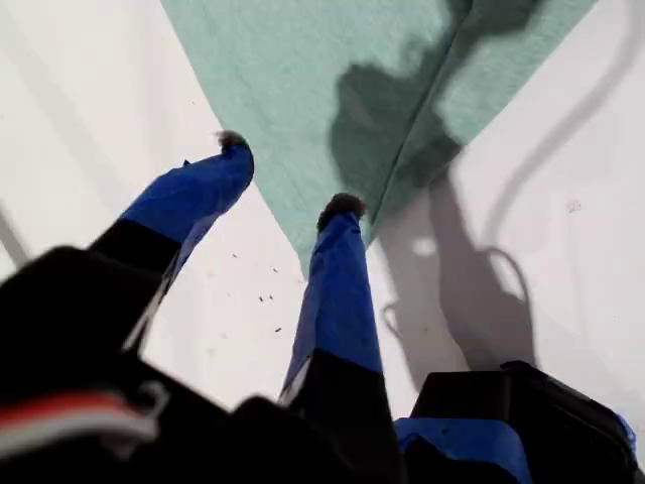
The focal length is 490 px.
Measured from the camera, the spot at pixel (28, 21) is 36.5 centimetres away.
The distance from the camera to the spot at pixel (405, 153) is 27.8 centimetres.
The range from the camera to the spot at pixel (23, 244) is 43.0 centimetres.
Depth comparison of the spot at pixel (113, 208) and the spot at pixel (333, 172): the farther is the spot at pixel (113, 208).
The spot at pixel (601, 46) lies at roughly 22.5 centimetres from the camera.
